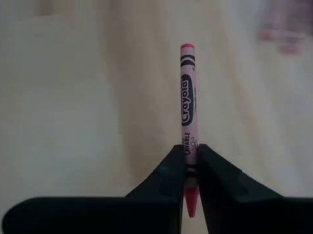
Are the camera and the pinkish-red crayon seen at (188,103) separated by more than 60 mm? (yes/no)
Yes.

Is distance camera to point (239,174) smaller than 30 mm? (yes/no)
No.

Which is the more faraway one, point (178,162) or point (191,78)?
Point (191,78), it's more distant.

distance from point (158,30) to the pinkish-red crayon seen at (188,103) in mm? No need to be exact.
~116 mm

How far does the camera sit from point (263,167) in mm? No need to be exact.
185 mm from the camera.

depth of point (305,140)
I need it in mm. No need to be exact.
195 mm from the camera.

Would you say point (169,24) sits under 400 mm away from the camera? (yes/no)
Yes.

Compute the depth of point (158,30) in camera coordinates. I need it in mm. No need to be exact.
197 mm, roughly.

